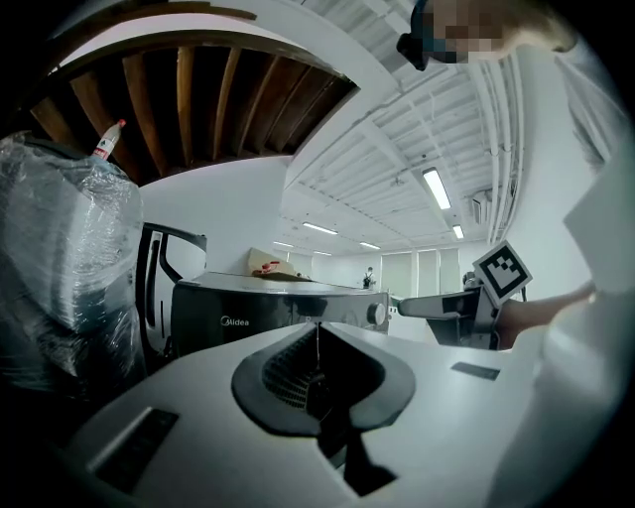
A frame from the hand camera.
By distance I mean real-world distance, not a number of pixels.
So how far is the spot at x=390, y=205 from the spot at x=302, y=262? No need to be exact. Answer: ~4.1 m
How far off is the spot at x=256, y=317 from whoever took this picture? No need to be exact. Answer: ~0.2 m
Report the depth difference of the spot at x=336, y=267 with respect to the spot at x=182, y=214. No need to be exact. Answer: ~5.1 m
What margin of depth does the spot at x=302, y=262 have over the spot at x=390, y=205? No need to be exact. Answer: ~3.1 m
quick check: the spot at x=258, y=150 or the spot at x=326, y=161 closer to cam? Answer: The spot at x=258, y=150
